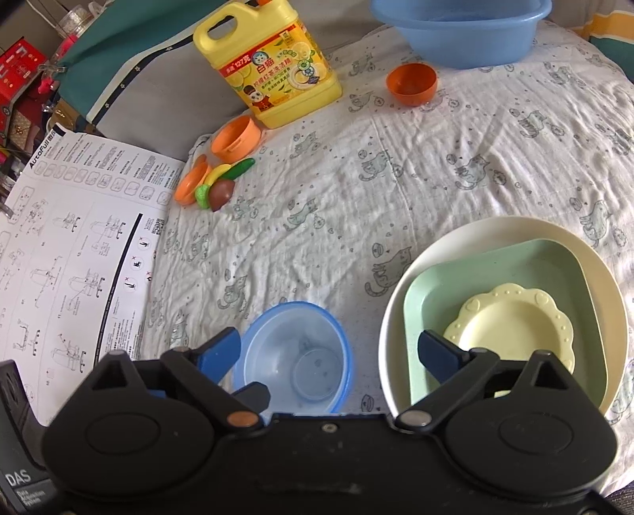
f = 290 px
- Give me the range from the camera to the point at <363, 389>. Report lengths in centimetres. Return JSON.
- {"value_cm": 21.4}
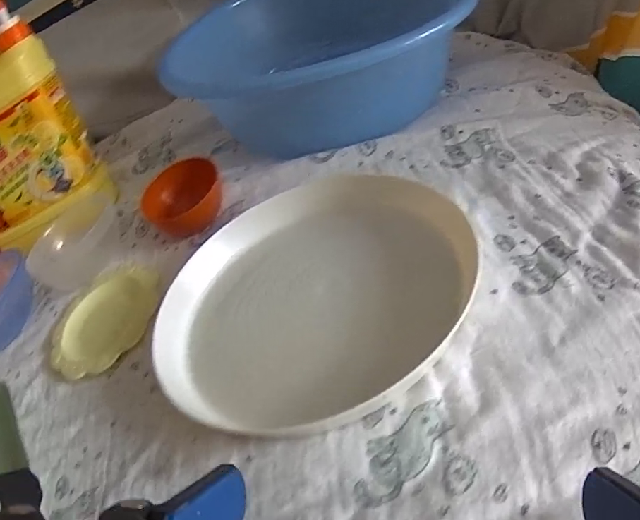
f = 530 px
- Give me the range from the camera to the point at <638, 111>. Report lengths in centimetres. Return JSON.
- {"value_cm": 39.7}
